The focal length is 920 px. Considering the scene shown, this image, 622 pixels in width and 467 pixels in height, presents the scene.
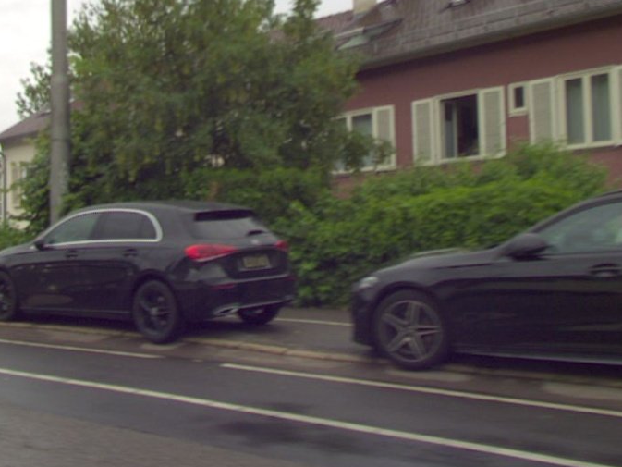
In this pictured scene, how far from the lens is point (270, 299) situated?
31.6ft

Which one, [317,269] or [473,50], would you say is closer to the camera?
[317,269]

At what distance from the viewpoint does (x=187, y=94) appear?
14.0 metres

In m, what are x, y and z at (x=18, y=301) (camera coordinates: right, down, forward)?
(-3.51, 0.79, 10.71)

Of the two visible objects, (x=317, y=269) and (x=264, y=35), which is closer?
(x=317, y=269)

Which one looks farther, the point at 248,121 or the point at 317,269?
the point at 248,121

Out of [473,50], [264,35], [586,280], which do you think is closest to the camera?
[586,280]

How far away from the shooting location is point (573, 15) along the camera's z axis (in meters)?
17.7

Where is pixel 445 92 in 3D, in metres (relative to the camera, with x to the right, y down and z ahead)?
(2.83, -2.95, 20.34)

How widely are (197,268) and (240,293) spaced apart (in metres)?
0.49

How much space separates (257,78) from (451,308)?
316 inches

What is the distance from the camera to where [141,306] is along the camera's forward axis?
9491 millimetres

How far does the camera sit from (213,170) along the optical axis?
1390 cm

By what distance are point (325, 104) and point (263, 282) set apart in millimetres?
5277

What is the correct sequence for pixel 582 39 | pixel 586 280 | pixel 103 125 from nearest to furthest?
pixel 586 280
pixel 103 125
pixel 582 39

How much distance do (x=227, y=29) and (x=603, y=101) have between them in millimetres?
8265

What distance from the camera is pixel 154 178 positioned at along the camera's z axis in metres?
14.0

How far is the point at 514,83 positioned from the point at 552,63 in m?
0.89

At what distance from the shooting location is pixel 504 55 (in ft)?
63.7

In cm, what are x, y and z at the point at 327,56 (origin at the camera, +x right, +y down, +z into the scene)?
(22, -270, 1455)

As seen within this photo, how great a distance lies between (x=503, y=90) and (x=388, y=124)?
119 inches

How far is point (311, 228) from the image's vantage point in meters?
12.7

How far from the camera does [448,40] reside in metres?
20.0
